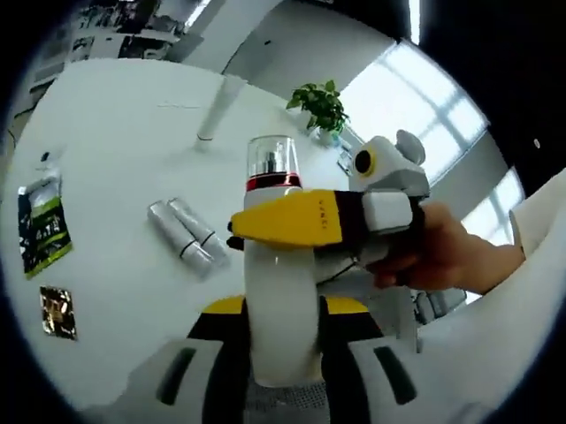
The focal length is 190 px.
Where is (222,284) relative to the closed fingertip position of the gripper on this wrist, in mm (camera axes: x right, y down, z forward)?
(-89, 54, 119)

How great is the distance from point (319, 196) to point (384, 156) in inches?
4.14

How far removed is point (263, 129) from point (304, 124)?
1.598 ft

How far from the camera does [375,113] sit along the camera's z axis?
201.7cm

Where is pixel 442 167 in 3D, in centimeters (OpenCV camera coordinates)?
(203.3, -58.4, 173.4)

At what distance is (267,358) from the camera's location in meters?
0.07

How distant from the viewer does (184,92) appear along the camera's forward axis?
1.652ft

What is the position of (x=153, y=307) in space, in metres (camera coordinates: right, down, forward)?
(-0.160, 0.116, 0.161)

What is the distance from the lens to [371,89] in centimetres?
192.9

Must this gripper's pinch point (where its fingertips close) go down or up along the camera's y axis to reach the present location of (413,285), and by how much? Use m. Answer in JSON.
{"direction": "down", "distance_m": 0.022}

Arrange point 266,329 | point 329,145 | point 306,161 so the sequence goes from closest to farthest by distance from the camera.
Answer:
point 266,329
point 306,161
point 329,145

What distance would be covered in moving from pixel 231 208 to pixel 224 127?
1.048 ft

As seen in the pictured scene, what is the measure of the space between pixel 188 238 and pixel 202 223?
0.03 meters

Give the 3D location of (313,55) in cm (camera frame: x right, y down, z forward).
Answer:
(41.8, -240.2, 207.4)

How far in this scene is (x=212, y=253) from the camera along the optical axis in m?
0.24

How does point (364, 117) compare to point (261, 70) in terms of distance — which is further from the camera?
point (261, 70)

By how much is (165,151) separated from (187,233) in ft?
0.69

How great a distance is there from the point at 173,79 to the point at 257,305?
87.8 centimetres

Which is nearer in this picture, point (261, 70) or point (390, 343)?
point (390, 343)

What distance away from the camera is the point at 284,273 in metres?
0.09

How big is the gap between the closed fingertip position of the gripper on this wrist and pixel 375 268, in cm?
8.7

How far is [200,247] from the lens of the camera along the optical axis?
0.755 feet

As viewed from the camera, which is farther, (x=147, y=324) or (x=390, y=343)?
(x=147, y=324)

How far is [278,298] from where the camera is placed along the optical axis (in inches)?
3.28

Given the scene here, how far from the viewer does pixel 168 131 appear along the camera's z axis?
1.145ft

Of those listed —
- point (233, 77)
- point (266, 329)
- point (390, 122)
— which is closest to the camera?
point (266, 329)

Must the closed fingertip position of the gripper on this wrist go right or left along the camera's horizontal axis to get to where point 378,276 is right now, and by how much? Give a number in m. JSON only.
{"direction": "right", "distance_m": 0.089}
